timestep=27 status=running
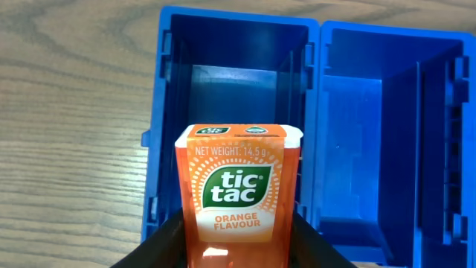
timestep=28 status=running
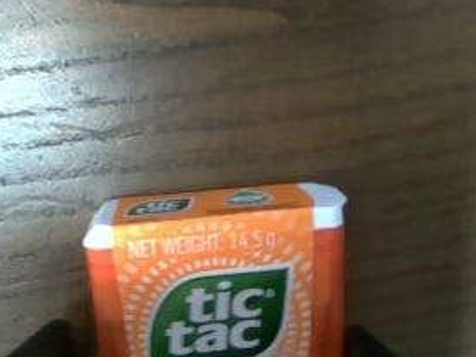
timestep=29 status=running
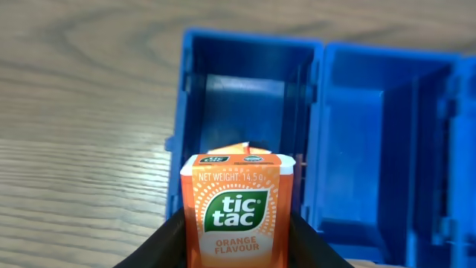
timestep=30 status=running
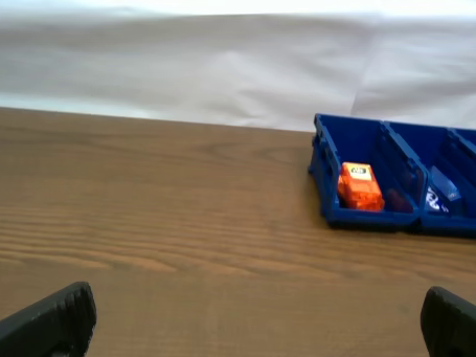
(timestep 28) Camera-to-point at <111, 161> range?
~3.6 inches.
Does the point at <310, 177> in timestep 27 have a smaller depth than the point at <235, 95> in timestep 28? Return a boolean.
False
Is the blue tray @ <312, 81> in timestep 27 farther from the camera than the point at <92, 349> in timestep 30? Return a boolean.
False
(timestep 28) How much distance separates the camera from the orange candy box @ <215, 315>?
~3.2 inches.
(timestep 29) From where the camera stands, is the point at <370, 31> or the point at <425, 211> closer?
The point at <425, 211>.
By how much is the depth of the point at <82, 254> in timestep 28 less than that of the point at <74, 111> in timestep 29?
5.9 inches.
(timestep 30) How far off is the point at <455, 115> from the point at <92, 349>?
~25.9 inches.
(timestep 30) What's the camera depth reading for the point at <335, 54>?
~21.5 inches.
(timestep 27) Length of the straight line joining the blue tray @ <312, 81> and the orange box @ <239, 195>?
~3.8 inches.
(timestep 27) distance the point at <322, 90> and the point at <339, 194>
~4.8 inches.
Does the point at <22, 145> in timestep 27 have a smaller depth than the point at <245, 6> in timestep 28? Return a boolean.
False
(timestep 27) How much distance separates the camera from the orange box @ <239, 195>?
~3.0 inches.
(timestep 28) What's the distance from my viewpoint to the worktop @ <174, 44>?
~3.5 inches.
